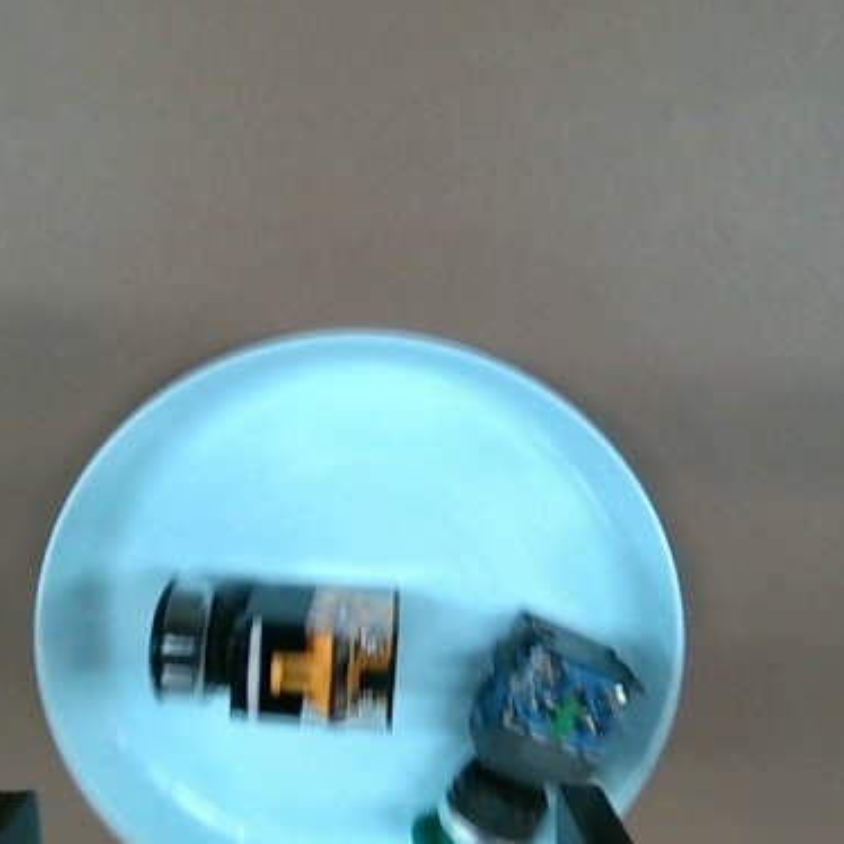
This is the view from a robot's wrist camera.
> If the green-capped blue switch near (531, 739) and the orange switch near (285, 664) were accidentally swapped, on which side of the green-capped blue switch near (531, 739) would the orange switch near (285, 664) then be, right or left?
right
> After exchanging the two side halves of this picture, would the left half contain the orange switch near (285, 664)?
no
